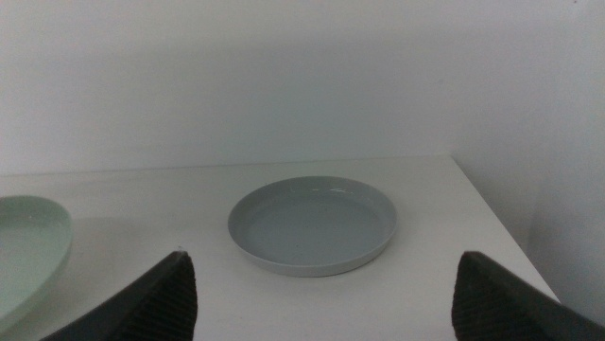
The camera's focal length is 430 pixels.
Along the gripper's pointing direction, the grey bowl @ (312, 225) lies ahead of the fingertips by 33 cm.
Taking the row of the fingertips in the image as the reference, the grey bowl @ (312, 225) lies above it.
